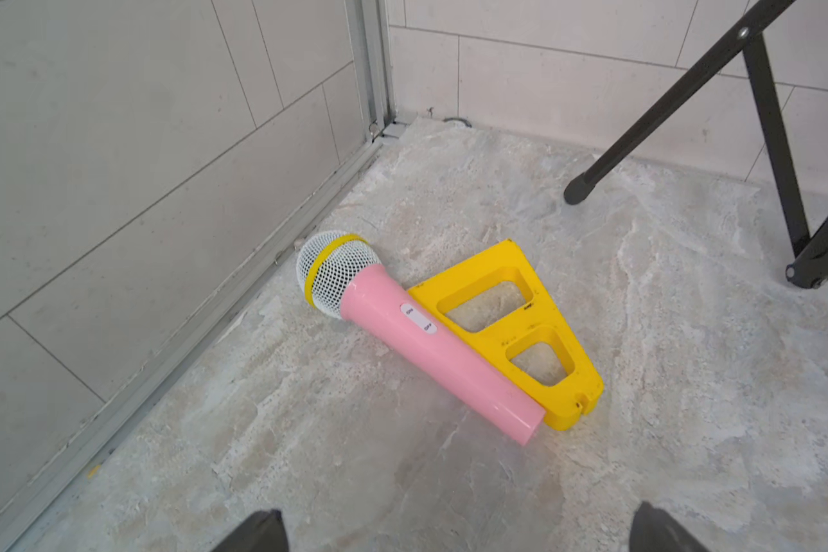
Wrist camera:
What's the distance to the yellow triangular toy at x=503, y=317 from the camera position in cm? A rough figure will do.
28
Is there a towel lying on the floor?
No, there isn't one.
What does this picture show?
A microphone and a flat yellow object with two openings lie on a stone-patterned floor near a tiled corner, with dark metal legs at the upper right.
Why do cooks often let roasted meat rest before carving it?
Resting helps the meat hold on to more of its juices when it is cut.
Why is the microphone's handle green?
The microphone's handle is actually pink, not green.
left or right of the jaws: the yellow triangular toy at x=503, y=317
right
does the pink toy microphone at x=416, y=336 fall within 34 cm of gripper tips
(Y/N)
Y.
